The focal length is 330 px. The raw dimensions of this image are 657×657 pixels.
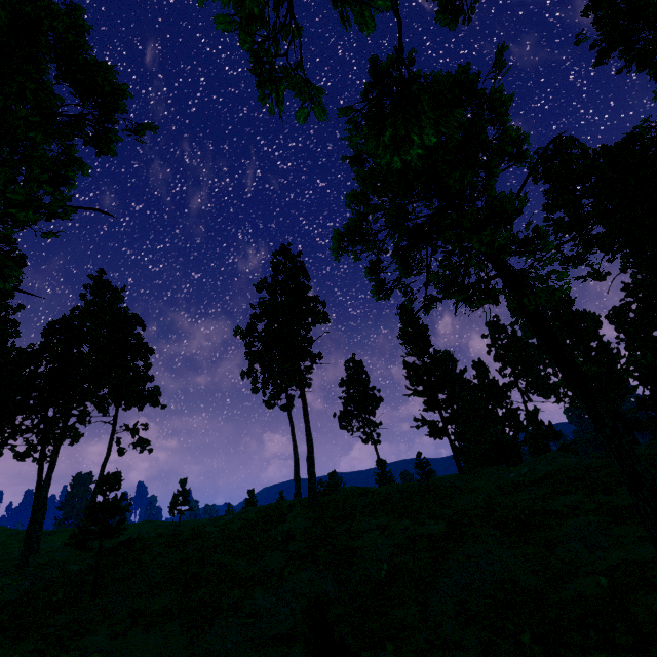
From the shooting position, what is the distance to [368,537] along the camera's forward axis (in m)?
19.6

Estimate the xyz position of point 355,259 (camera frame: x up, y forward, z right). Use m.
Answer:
(2.94, 13.94, 1.15)

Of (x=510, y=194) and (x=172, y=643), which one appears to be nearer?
(x=510, y=194)

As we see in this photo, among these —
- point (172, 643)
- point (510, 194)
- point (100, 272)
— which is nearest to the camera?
point (510, 194)

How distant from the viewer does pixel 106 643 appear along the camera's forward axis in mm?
13234

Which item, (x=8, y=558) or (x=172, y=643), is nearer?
(x=172, y=643)

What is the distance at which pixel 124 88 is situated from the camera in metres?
8.77

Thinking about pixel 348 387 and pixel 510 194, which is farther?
pixel 348 387

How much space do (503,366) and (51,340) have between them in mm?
64092

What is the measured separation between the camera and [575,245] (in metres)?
41.1

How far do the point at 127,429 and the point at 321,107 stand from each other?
3892cm

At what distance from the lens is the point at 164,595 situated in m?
18.0

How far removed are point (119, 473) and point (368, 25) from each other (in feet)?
83.4

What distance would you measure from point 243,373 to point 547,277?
4207 centimetres

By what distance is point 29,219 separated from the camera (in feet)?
16.7

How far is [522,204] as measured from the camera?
289 inches

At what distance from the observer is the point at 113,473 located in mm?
20328

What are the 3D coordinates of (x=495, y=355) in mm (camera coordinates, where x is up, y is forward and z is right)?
(-4930, 59531, 30231)

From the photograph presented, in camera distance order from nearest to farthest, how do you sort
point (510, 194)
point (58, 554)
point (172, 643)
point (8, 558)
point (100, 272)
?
point (510, 194) < point (172, 643) < point (58, 554) < point (8, 558) < point (100, 272)

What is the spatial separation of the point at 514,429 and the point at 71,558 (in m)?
58.8

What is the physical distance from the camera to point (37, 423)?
29516mm

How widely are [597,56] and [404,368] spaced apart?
36.0m

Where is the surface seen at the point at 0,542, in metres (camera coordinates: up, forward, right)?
(-26.96, 41.38, -41.31)
